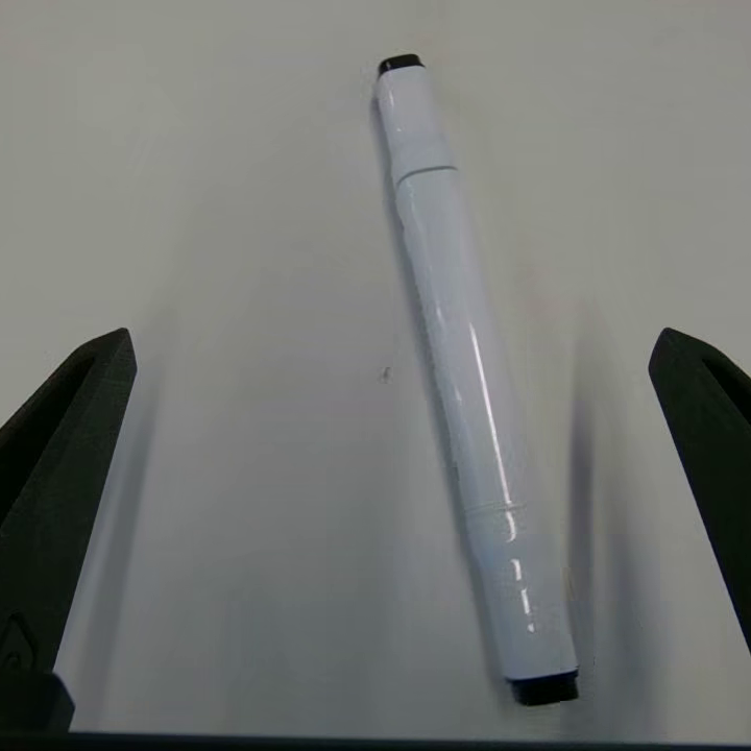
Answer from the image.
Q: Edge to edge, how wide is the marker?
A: roughly 1.6 cm
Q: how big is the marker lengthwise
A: roughly 15.9 cm
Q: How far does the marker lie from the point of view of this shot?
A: roughly 13.7 cm
